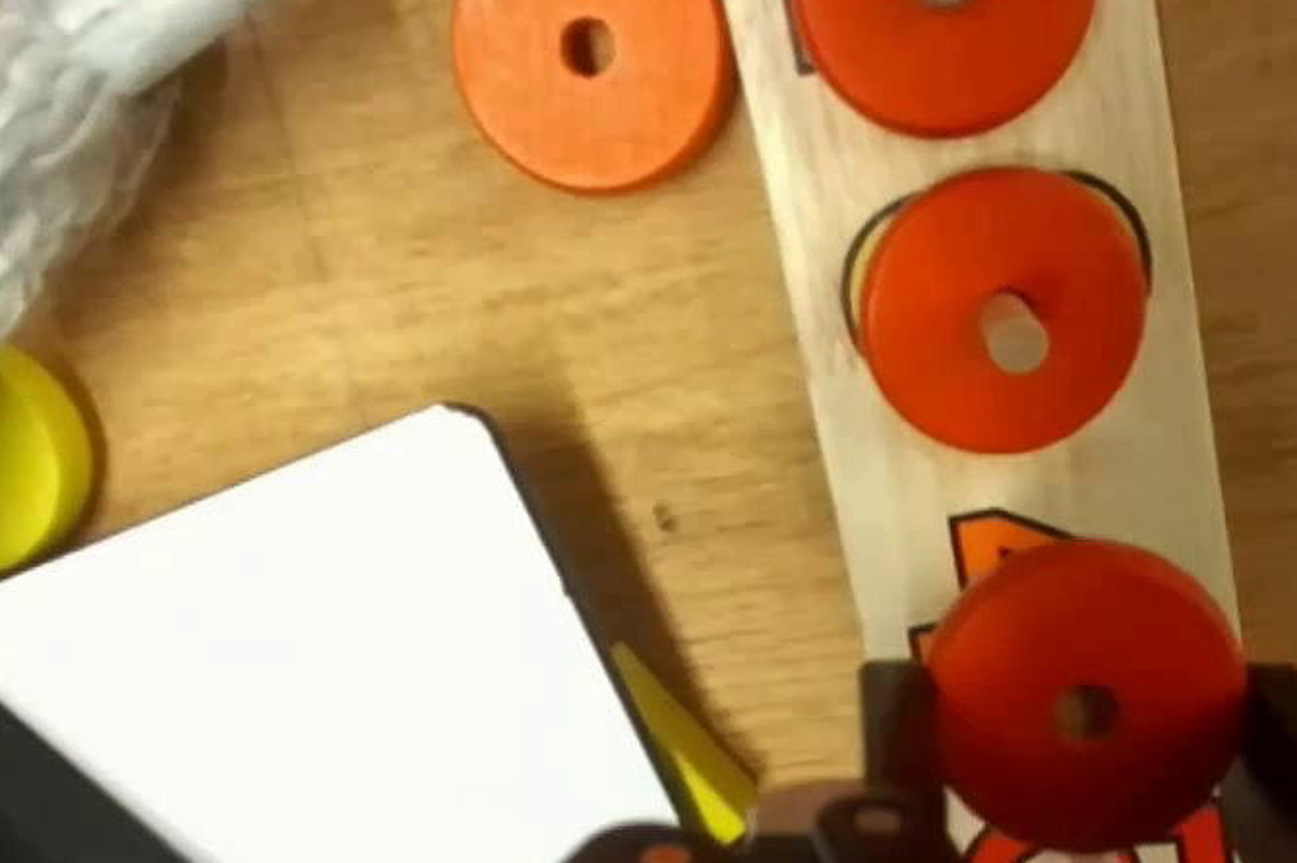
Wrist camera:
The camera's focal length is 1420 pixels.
**To swap the loose orange disc located at (x=533, y=51) and the red-orange disc located at (x=1086, y=653), which way should someone at the camera slide the red-orange disc located at (x=1086, y=653), right or left?**
Left.

**If the red-orange disc located at (x=1086, y=653) were knocked straight sideways toward the farther of the photo's left and right edges, which edge would it head for, right or left?**
Left.

